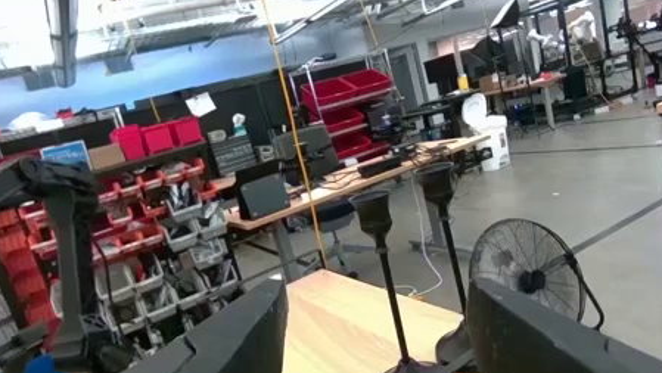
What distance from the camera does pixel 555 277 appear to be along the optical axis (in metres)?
1.97

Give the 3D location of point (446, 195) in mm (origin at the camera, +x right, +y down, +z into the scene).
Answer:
(92, 8, 385)

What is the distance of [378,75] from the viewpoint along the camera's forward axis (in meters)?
4.95

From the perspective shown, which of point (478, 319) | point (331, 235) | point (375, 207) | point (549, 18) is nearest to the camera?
point (478, 319)

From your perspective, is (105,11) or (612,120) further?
(612,120)

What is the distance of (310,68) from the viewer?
16.622 ft

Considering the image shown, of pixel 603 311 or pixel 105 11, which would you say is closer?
pixel 603 311

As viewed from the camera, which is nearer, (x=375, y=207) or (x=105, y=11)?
(x=375, y=207)

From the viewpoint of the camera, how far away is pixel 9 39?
4130mm

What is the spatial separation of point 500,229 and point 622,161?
3.22 m

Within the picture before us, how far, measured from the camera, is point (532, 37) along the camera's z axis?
531.5 centimetres

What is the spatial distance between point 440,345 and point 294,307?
241 mm

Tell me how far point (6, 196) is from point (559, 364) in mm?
744

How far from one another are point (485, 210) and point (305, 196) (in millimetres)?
2069

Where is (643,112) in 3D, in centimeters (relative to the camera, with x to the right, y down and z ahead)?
(384.8, -90.0, 592.7)

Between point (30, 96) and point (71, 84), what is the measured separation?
386mm

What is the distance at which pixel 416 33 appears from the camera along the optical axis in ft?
17.56

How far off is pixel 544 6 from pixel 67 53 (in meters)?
4.77

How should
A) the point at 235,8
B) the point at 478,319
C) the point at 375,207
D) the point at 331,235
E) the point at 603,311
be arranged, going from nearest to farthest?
the point at 478,319, the point at 375,207, the point at 603,311, the point at 331,235, the point at 235,8

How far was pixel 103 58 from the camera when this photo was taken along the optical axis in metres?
4.71

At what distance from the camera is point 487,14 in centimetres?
553.5

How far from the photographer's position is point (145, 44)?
482.9 cm

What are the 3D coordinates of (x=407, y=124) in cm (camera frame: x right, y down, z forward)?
(71.7, -57.2, 453.2)
